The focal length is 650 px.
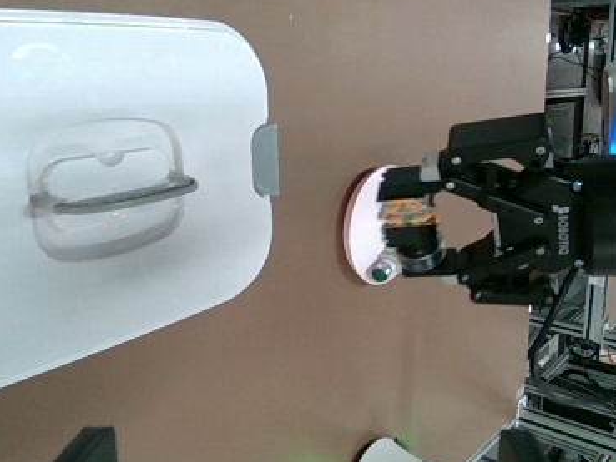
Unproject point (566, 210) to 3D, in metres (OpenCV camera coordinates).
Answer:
(0.154, -0.012, 0.376)

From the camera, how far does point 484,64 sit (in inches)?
47.11

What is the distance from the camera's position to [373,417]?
1.080m

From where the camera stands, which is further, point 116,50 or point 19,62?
point 116,50

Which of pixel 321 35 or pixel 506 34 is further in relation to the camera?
pixel 506 34

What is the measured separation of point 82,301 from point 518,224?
303 mm

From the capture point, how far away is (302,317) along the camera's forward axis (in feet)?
2.958

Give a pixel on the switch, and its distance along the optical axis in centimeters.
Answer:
[408,215], 41.7 centimeters

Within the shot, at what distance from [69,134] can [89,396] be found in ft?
1.069

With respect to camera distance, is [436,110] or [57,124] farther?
[436,110]

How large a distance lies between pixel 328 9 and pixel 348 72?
93 millimetres

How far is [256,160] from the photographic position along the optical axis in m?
0.571

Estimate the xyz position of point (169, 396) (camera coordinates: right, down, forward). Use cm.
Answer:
(-15.5, 18.6, 74.3)

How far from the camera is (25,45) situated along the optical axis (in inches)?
16.12

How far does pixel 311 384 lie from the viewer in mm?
938

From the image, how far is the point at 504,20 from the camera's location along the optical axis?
123.8cm

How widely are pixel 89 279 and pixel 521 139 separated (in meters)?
0.309

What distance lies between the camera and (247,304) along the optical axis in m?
0.815
